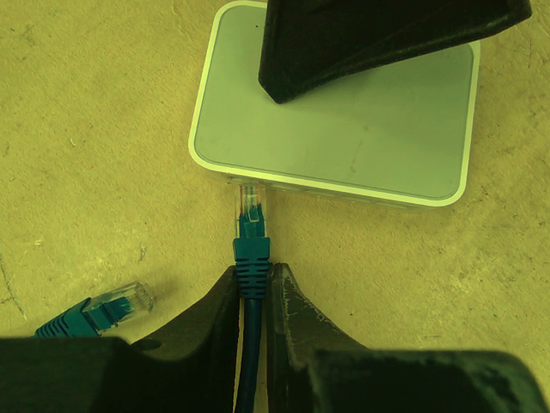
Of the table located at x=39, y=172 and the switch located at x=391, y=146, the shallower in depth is the switch.
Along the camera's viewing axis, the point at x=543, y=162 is 0.154 m out.
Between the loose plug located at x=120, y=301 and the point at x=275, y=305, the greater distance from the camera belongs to the loose plug located at x=120, y=301.
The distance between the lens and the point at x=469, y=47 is 0.136 m.
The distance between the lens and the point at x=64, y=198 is 0.160 m.
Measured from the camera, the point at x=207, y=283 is 0.153 m away.
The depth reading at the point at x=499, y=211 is 0.152 m.
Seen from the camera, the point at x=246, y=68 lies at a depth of 0.140 m.
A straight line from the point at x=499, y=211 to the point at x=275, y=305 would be 0.108 m long.
